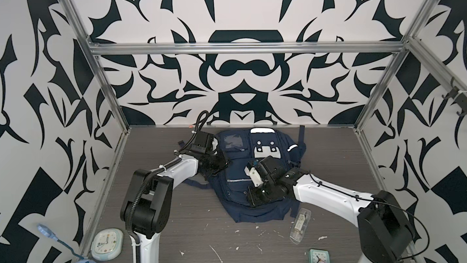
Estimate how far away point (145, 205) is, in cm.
54.8
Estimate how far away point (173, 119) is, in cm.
125.1
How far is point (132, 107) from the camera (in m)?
1.204
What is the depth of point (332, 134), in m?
1.251
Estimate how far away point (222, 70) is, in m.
1.051
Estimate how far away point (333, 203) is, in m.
0.552
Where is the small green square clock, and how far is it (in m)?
(316, 256), 0.828 m
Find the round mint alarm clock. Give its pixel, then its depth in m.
(108, 240), 0.853 m
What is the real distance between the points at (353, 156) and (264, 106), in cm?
47.2
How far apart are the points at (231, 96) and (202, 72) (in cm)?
18.2
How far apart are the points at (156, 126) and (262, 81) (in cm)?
59.2
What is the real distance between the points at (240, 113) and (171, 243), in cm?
68.1
